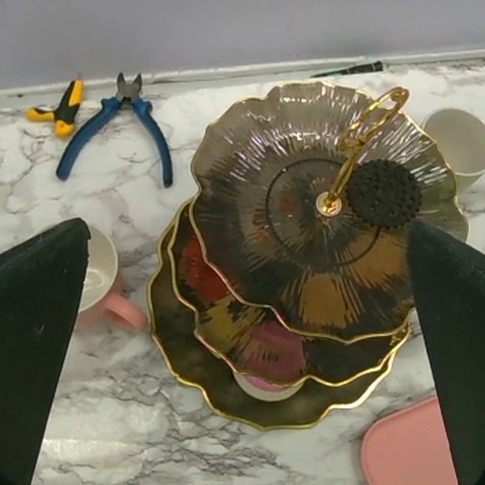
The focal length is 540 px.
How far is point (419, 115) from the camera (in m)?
0.68
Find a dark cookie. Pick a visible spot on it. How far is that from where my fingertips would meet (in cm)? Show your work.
Where the fingertips would meet: at (245, 232), depth ≈ 14.9 cm
Dark cookie: at (382, 193), depth ≈ 34.7 cm
Ahead = object depth - fingertip depth = 34.7 - 14.9 = 19.8 cm
Right of the fingertips ≈ 7.9 cm
Down from the fingertips ≈ 0.0 cm
Total distance = sqrt(ahead^2 + right^2 + down^2) = sqrt(19.8^2 + 7.9^2 + 0.0^2) = 21.3 cm
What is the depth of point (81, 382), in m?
0.49
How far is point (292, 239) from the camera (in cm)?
32.4
